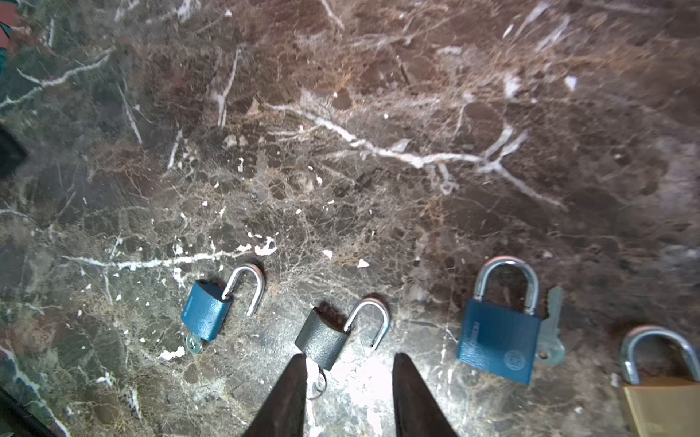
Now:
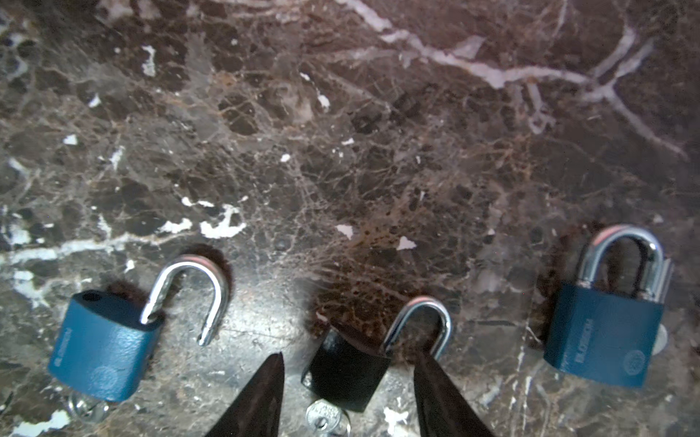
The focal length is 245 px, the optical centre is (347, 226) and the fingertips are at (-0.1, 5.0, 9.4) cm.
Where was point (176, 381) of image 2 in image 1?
[234, 337]
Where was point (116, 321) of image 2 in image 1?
[211, 295]
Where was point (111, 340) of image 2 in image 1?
[208, 306]
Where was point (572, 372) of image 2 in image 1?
[482, 369]
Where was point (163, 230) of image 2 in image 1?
[237, 249]
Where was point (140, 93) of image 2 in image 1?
[235, 180]
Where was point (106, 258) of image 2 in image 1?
[211, 263]
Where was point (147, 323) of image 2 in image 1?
[225, 299]
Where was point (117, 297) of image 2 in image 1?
[213, 284]
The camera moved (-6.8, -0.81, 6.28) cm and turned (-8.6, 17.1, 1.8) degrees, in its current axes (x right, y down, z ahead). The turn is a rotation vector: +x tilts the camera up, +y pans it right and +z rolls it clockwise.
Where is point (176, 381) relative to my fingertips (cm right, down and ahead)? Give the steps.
In image 1: (234, 337)
Lens distortion: small
Without the rotation = (234, 337) rotated by (8.6, -17.1, -1.8) degrees = (143, 318)
Shift in y = 318 - 381 = -63 px
Pixels from centre = 318 - 226 = 92 px
Depth = (focal length · move down - pixels from centre · move ahead) / shift = (245 · (-0.81) - 92 · 6.28) / (-63) = (-198.45 - 577.76) / (-63) = -776.21 / (-63) = 12.3 cm
Right of the camera ≈ -8.6 cm
Down from the camera ≈ 7.3 cm
Offset = (right, down, depth) - fingertips = (-8.6, 7.3, 12.3) - (-0.1, 5.0, 9.4) = (-8.5, 2.3, 2.9) cm
Between the fingers? no
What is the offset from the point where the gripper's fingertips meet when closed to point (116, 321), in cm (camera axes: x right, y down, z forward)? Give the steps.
In image 1: (211, 295)
Lens distortion: small
Without the rotation = (211, 295) rotated by (8.6, -17.1, -1.8) degrees = (103, 275)
Shift in y = 275 - 321 = -46 px
Pixels from centre = 275 - 226 = 49 px
Depth = (focal length · move down - pixels from centre · move ahead) / shift = (245 · (-0.81) - 49 · 6.28) / (-46) = (-198.45 - 307.72) / (-46) = -506.17 / (-46) = 11.0 cm
Right of the camera ≈ -10.4 cm
Down from the camera ≈ 4.0 cm
Offset = (right, down, depth) - fingertips = (-10.4, 4.0, 11.0) - (-0.1, 5.0, 9.4) = (-10.3, -1.0, 1.6) cm
Between the fingers? no
